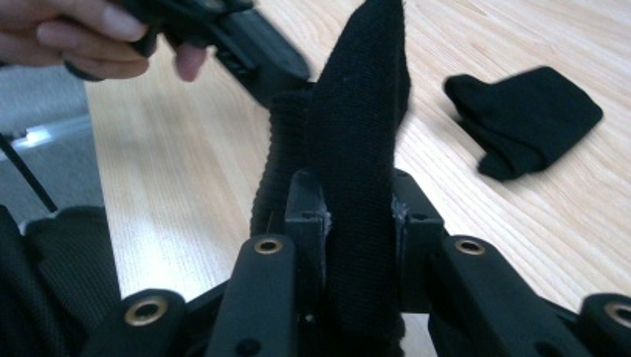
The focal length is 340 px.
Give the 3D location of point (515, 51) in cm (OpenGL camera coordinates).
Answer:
(19.3, 12.2, -32.4)

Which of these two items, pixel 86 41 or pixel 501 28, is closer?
pixel 86 41

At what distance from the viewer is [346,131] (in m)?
0.084

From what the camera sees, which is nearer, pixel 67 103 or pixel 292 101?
pixel 292 101

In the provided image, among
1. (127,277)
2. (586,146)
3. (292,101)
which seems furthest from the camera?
(586,146)

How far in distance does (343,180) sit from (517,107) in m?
0.211

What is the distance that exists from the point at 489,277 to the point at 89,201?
1.175m

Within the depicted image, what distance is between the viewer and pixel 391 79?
0.082 m

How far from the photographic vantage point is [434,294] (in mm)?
75

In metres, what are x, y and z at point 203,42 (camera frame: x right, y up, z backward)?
(-0.046, 0.056, -0.138)

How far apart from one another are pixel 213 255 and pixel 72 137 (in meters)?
1.240

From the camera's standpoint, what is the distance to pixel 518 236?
0.207 meters

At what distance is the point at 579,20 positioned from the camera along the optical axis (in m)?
0.356

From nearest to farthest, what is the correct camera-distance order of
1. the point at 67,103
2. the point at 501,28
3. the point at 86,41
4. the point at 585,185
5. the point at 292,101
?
the point at 292,101 → the point at 86,41 → the point at 585,185 → the point at 501,28 → the point at 67,103

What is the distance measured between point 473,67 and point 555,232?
6.72 inches

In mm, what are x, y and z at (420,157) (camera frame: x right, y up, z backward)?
(77, 15, -246)

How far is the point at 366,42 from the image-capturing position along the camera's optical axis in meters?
0.079

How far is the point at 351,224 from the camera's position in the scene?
86 millimetres

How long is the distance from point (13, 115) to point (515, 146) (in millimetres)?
1588

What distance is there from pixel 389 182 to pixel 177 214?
0.562 feet

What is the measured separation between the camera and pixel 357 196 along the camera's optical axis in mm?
86

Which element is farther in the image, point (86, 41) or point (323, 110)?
point (86, 41)

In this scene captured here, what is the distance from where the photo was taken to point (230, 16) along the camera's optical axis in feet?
0.429
